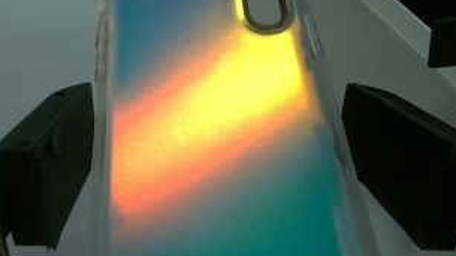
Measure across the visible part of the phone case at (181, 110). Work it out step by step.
True size ≈ 6.5 cm
Opposite edges: (96, 110), (337, 110)
Size in pixels = 337 - 96 = 241 px
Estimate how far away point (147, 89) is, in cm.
9.1
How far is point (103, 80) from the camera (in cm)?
9.3
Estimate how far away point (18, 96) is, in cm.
17.7
